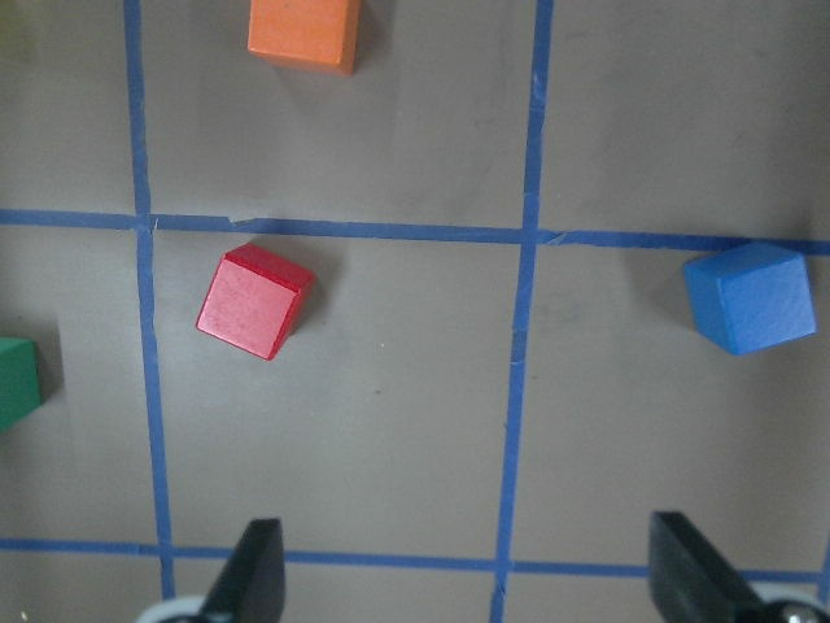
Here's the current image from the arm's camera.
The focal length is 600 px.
The gap between the jaw tips and the blue block at [750, 299] is about 0.259 m.
The red block at [257, 292] sits 0.222 m from the gripper's fingertips.
